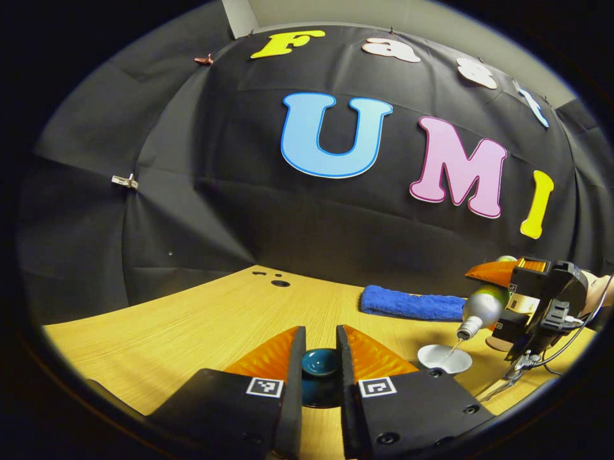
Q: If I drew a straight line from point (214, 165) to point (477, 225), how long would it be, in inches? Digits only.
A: 35.5
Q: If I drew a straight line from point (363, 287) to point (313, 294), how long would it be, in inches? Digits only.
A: 8.1
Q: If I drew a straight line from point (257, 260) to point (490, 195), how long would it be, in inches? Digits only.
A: 33.4
